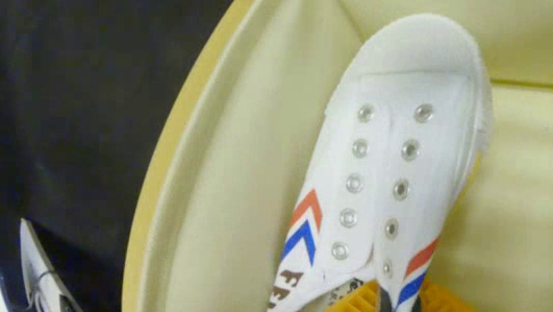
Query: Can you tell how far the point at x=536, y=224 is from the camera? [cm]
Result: 16.2
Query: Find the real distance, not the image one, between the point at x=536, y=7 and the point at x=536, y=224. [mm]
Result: 154
